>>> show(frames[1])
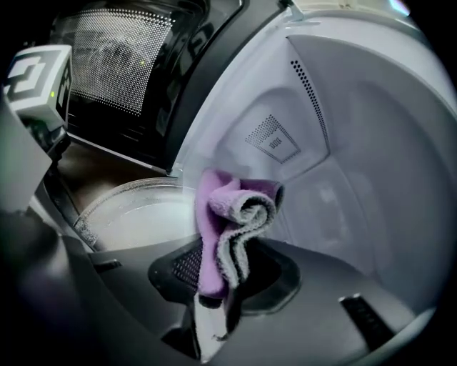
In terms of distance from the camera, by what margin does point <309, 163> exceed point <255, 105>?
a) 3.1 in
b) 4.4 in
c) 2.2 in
b

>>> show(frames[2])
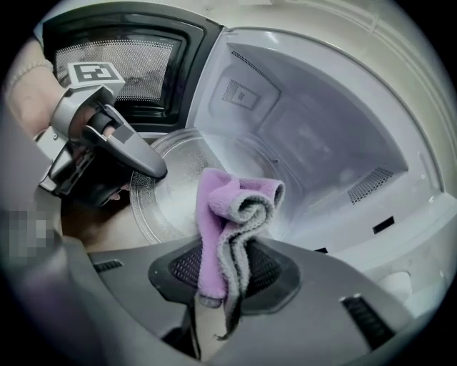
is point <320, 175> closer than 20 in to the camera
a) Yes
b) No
a

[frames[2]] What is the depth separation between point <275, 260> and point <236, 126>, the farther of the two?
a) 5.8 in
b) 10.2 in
b

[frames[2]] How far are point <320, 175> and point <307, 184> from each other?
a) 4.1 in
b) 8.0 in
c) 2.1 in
c

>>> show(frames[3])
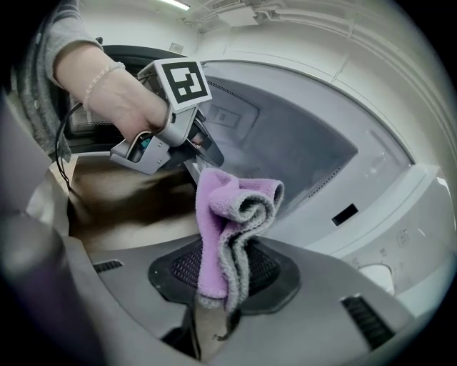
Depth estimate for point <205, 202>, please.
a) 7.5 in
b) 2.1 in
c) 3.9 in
c

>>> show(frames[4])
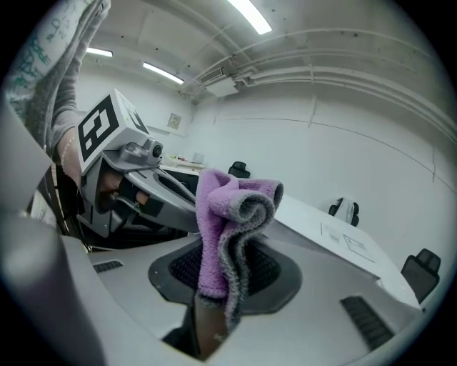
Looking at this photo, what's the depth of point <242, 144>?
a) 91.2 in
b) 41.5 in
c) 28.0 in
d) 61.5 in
a

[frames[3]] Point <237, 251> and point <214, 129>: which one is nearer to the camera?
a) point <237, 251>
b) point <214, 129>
a

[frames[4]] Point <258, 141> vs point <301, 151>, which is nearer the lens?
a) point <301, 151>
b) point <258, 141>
a

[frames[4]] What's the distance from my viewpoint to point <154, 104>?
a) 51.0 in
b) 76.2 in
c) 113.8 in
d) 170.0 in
c

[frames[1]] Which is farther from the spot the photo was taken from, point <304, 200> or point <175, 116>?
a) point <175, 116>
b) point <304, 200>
b

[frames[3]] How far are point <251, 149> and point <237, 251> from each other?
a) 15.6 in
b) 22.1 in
a

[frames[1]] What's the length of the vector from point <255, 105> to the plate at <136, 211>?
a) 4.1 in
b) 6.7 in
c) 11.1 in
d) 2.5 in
b

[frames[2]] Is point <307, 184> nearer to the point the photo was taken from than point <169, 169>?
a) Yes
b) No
b

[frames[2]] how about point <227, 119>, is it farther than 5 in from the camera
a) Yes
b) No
a

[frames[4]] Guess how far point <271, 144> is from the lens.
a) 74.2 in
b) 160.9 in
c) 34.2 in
a

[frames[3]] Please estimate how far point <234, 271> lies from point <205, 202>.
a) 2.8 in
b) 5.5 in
a

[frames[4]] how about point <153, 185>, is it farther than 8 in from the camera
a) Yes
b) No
b

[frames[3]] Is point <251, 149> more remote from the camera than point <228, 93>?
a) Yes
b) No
a

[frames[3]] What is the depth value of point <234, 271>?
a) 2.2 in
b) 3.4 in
b

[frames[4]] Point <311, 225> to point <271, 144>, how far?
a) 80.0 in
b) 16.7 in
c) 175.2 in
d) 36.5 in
a

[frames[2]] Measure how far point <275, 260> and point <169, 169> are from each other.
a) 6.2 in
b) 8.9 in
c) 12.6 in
a

